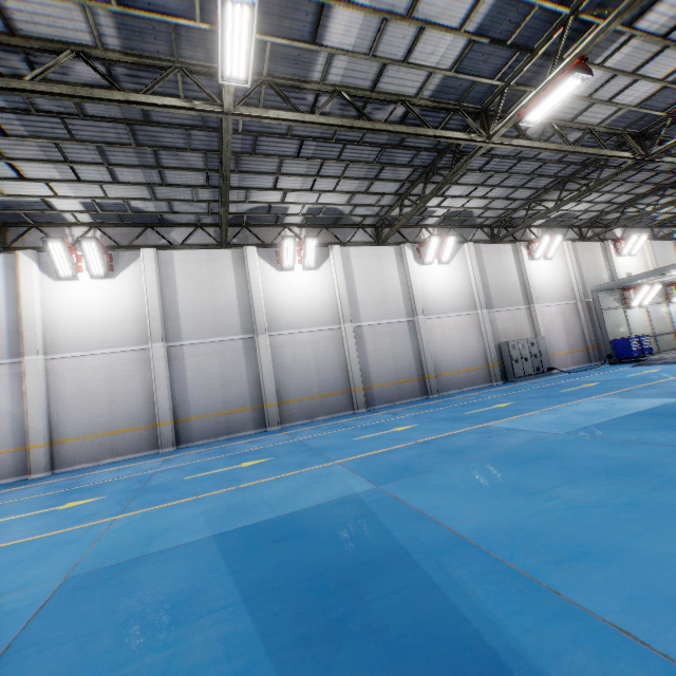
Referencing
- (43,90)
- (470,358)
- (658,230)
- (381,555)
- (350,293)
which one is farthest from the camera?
(658,230)

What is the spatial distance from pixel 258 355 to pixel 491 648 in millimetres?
13046

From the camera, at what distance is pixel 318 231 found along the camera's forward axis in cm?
1639

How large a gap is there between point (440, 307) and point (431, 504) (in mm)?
14789

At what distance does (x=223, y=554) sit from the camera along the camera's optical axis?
3.85 metres

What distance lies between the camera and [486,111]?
10.3 m

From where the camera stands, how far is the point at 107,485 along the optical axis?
8461mm

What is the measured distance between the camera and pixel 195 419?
43.7ft

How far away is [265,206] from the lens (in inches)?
554

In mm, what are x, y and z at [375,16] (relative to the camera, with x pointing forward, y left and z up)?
(7133, -791, 6787)

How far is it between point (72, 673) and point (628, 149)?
824 inches

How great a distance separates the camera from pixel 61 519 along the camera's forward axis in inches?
244

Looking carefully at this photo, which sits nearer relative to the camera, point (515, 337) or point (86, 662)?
point (86, 662)

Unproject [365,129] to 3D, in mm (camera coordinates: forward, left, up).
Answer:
(8852, -733, 5463)

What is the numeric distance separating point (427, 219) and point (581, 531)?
55.6 ft

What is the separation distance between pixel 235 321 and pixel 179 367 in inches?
112

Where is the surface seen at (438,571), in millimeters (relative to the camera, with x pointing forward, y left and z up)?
(2900, -866, -2008)

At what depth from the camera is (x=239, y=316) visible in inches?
571

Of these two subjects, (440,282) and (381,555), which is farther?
(440,282)

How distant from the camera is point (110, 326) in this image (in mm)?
12883

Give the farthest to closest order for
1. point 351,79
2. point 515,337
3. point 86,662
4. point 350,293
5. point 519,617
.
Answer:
1. point 515,337
2. point 350,293
3. point 351,79
4. point 86,662
5. point 519,617

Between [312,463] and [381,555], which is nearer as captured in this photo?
[381,555]

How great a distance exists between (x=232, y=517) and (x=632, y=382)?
13303mm
